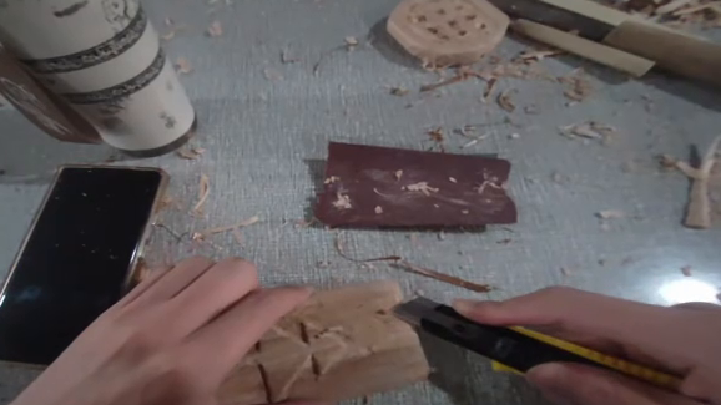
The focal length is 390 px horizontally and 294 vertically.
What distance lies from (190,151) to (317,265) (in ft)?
0.461

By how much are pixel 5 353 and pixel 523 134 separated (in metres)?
0.358

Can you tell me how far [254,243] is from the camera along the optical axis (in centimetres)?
23.1

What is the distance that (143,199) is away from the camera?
0.756 ft

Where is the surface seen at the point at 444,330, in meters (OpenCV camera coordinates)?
(0.040, 0.083, 0.191)

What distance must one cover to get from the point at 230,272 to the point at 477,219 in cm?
14.3

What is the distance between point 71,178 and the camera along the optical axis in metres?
0.236

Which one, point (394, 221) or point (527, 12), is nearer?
point (394, 221)

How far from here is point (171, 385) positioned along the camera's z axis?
0.415 feet

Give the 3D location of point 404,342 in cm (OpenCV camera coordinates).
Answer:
(2.1, 9.2, 19.1)

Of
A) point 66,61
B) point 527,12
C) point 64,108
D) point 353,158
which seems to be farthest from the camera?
point 527,12

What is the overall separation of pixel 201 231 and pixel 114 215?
54 millimetres

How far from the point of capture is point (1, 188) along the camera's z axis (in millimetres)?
241

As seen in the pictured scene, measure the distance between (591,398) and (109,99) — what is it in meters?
0.284

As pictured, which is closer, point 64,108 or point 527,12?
point 64,108

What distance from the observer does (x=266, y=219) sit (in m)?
0.241

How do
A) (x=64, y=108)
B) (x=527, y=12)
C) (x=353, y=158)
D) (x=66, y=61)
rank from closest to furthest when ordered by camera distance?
(x=66, y=61), (x=64, y=108), (x=353, y=158), (x=527, y=12)

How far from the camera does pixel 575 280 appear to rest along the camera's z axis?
0.232 m

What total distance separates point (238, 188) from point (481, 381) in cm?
20.0

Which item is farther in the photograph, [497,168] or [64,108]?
[497,168]

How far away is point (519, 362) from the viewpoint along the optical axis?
175 mm

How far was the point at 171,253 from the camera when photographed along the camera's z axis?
0.734 ft

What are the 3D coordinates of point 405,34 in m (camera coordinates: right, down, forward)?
(0.029, -0.162, 0.315)
